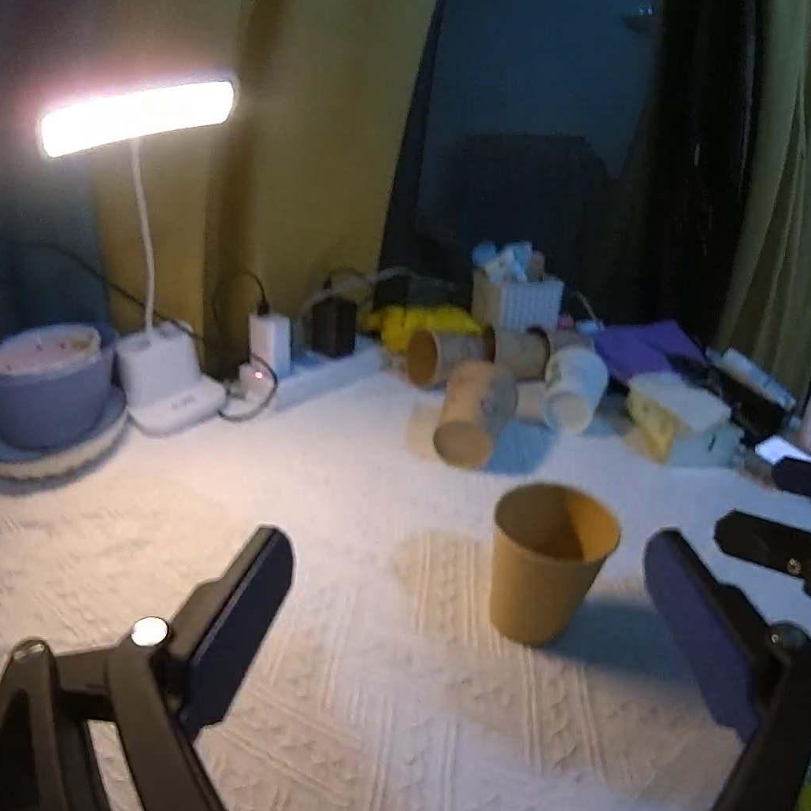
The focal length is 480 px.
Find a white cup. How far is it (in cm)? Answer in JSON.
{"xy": [575, 378], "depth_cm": 48.5}
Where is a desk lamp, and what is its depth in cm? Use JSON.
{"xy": [168, 392], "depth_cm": 42.6}
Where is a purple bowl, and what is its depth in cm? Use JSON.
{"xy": [59, 396], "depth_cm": 29.0}
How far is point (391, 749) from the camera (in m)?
0.185
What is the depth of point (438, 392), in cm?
55.5
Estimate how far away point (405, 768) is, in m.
0.177
